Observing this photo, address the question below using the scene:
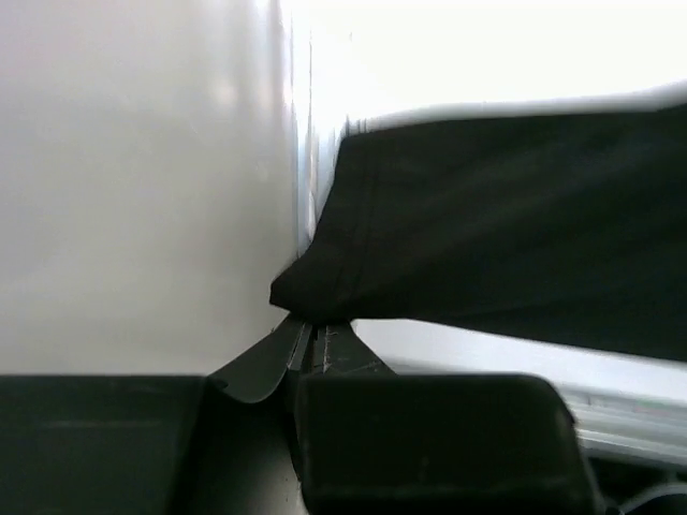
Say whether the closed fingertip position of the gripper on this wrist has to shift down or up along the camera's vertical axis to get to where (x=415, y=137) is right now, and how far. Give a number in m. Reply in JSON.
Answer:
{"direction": "up", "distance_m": 0.105}

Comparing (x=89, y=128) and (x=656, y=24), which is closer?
(x=656, y=24)

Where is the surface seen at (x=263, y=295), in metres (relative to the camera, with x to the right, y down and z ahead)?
(-0.062, 0.030, 0.366)

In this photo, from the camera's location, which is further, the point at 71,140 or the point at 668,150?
the point at 71,140

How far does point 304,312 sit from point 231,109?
0.240m

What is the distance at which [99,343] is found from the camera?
43.5cm

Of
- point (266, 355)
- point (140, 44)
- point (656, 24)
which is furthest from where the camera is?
point (140, 44)

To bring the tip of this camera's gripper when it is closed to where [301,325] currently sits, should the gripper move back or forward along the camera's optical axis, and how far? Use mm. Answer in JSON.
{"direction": "back", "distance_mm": 35}

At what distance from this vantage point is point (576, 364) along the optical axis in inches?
12.49

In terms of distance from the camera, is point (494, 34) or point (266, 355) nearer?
point (266, 355)

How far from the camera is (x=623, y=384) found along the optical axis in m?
0.314

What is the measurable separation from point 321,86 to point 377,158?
0.066 meters

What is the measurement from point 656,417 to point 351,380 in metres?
0.396

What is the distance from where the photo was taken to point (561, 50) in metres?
0.255

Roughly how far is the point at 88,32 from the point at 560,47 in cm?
34.2

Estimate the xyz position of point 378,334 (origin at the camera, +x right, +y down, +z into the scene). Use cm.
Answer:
(3.6, 6.0, 35.1)

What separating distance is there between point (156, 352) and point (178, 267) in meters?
0.102

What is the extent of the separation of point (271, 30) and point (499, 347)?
0.290 meters

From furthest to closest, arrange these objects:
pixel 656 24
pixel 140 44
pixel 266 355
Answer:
1. pixel 140 44
2. pixel 656 24
3. pixel 266 355

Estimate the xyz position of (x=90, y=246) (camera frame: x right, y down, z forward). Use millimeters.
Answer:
(-232, -15, 397)

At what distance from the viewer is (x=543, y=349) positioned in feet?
1.052

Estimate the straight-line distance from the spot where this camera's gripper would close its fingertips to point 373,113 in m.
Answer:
0.192

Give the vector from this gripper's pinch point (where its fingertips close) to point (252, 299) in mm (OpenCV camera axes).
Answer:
(-67, 17, 222)

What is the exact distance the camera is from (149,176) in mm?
356

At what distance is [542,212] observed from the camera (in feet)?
0.844

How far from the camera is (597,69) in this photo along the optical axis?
0.832 feet

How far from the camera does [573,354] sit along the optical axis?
0.315m
